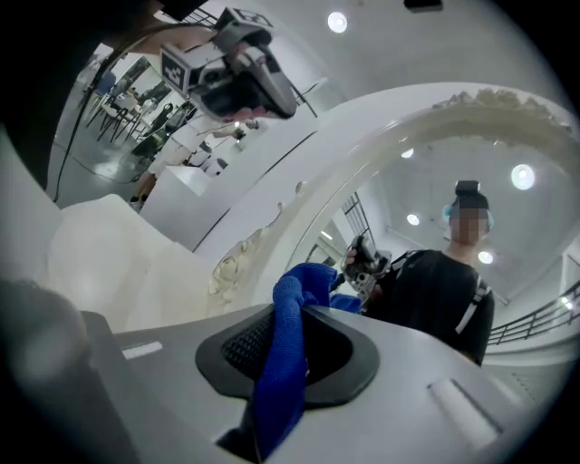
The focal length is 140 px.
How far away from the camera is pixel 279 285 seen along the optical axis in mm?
104

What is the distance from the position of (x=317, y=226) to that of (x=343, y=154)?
159 mm

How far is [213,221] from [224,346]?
49.45 inches

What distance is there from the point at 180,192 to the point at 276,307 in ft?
4.128

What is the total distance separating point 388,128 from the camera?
0.201m

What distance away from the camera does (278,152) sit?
3.446 feet

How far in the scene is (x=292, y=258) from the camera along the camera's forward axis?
0.206 meters

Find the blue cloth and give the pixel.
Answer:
[285, 362]

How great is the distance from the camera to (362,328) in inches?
2.37

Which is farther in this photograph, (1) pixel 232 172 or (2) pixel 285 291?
(1) pixel 232 172

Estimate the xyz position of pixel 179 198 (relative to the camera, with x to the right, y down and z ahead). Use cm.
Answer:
(-89.3, -29.9, 93.0)

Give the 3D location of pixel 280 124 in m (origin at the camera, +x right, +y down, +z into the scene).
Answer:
(-0.071, -0.901, 0.948)

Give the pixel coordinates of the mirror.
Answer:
(436, 264)

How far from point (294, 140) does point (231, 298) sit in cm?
124.7

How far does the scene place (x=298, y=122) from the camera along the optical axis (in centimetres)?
97.8

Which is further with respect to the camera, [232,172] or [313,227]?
[232,172]

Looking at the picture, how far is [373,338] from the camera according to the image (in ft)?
0.164

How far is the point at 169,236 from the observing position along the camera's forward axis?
3.303ft

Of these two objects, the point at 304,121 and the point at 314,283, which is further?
the point at 304,121
